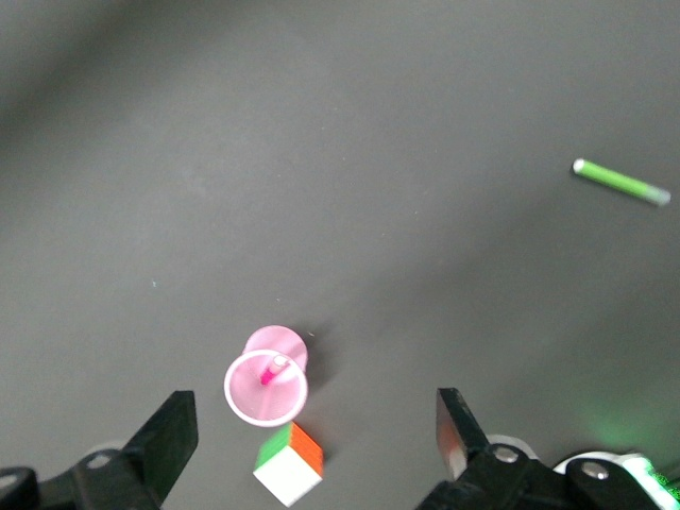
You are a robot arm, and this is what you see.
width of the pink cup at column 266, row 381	8.8cm
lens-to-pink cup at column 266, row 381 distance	52.2cm
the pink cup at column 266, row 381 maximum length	12.3cm
